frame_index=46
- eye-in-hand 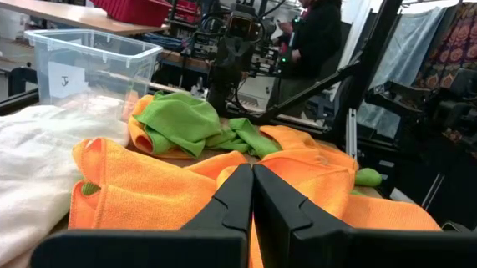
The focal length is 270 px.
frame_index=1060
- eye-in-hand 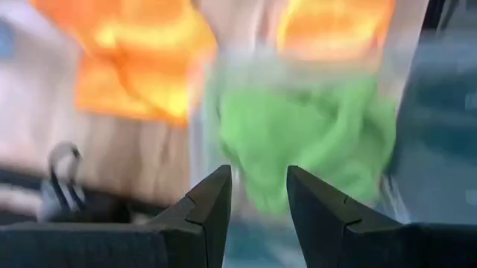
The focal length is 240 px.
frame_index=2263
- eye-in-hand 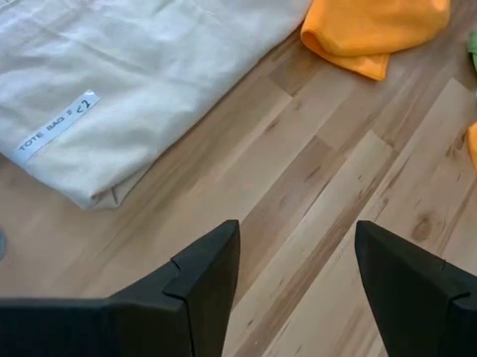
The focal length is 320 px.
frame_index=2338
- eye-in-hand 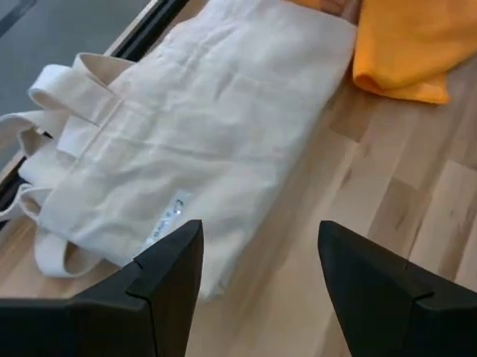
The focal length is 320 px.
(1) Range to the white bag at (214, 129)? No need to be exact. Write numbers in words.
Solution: Thirty-one centimetres
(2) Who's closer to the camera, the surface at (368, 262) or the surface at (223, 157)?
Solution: The surface at (368, 262)
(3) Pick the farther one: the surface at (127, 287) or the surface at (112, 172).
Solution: The surface at (112, 172)
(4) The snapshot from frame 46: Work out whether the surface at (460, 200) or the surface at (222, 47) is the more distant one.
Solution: The surface at (460, 200)
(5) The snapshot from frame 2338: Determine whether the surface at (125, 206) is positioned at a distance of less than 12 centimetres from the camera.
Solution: No
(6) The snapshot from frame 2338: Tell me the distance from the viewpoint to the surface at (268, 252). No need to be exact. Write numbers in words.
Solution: Thirty-one centimetres
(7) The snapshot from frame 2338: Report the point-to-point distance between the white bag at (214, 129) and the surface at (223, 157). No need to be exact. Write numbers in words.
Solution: Three centimetres
